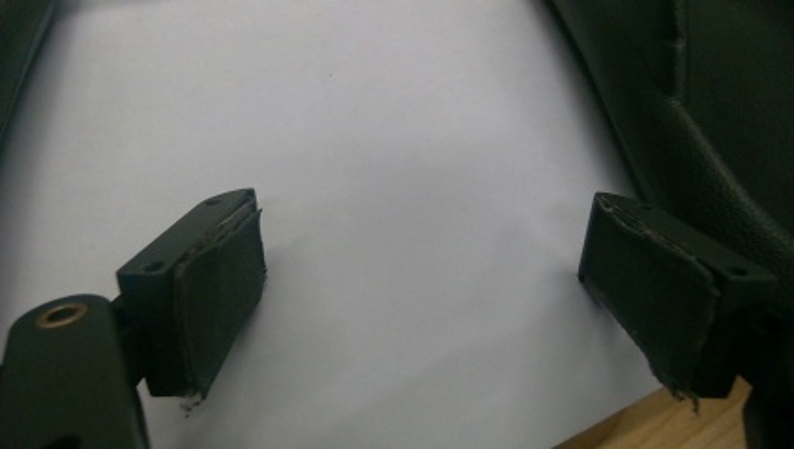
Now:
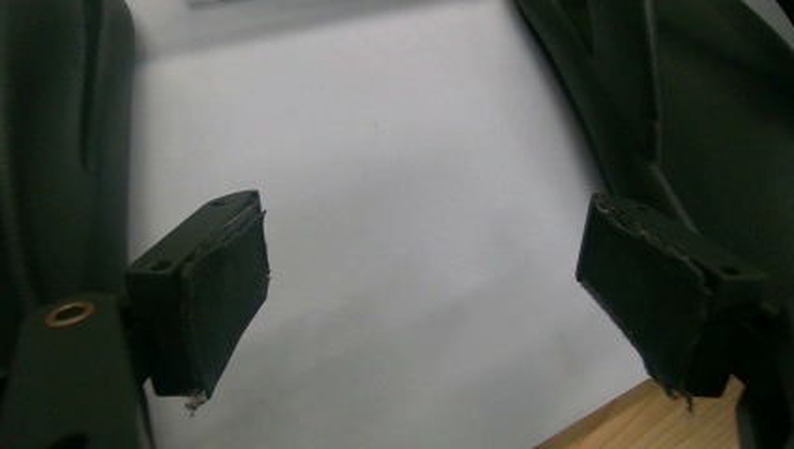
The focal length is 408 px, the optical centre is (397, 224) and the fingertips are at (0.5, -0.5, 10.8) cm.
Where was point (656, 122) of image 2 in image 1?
[677, 42]
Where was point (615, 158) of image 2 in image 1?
[623, 97]
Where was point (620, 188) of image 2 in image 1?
[631, 137]
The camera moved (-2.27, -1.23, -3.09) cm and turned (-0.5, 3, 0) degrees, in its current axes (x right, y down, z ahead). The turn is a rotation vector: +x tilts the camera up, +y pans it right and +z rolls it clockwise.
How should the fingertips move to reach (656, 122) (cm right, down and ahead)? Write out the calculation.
Same point in image 1: (677, 42)
Lens distortion: small
Corrected for the turn = (677, 42) rotated by (0.5, -3, 0) degrees = (648, 44)
Shift in y = 44 - 122 = -78 px
Pixels from centre = 44 - 224 = -180 px
Depth = (focal length * move down - pixels from centre * move ahead) / shift = (408 * (-1.23) - (-180) * (-3.09)) / (-78) = (-501.84 - 556.2) / (-78) = -1058.04 / (-78) = 13.6 cm
Right of the camera = (x - centre x) * depth / focal length = (656 - 397) * 13.6 / 408 = 8.6 cm
Down from the camera = (y - centre y) * depth / focal length = (122 - 224) * 13.6 / 408 = -3.4 cm
Offset = (right, down, depth) - fingertips = (8.6, -3.4, 13.6) - (0.5, -0.5, 10.8) = (8.1, -2.9, 2.8) cm
Between the fingers? no
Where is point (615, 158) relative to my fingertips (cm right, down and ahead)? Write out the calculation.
Same point in image 1: (623, 97)
Lens distortion: small
Corrected for the turn = (623, 97) rotated by (0.5, -3, 0) degrees = (596, 97)
Shift in y = 97 - 158 = -61 px
Pixels from centre = 97 - 224 = -127 px
Depth = (focal length * move down - pixels from centre * move ahead) / shift = (408 * (-1.23) - (-127) * (-3.09)) / (-61) = (-501.84 - 392.43) / (-61) = -894.27 / (-61) = 14.7 cm
Right of the camera = (x - centre x) * depth / focal length = (615 - 397) * 14.7 / 408 = 7.9 cm
Down from the camera = (y - centre y) * depth / focal length = (158 - 224) * 14.7 / 408 = -2.4 cm
Offset = (right, down, depth) - fingertips = (7.9, -2.4, 14.7) - (0.5, -0.5, 10.8) = (7.4, -1.9, 3.9) cm
Between the fingers? no
